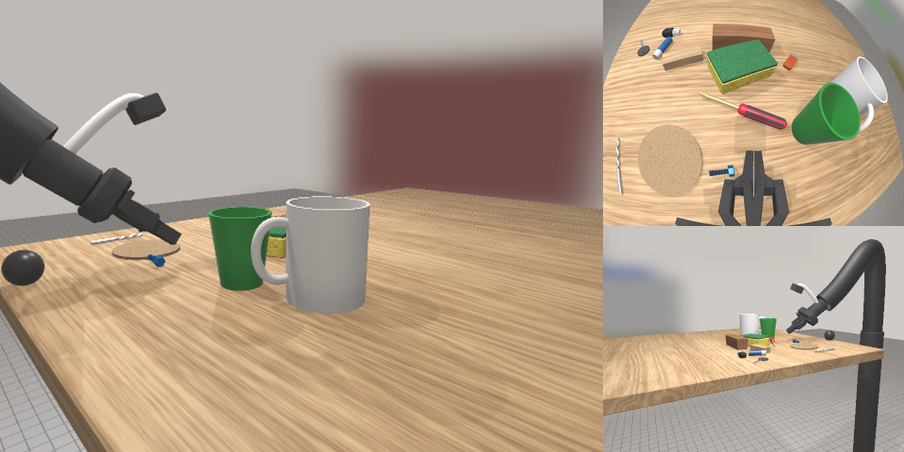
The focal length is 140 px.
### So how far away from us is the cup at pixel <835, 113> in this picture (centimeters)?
approx. 17.8 centimeters

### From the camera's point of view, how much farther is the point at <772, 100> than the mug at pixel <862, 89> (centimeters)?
approx. 6.5 centimeters

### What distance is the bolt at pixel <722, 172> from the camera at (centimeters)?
approx. 15.6 centimeters

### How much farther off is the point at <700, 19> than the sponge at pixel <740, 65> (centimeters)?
approx. 7.3 centimeters

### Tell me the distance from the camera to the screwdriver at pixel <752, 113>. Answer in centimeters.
approx. 18.5 centimeters

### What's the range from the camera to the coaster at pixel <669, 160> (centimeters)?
approx. 14.9 centimeters

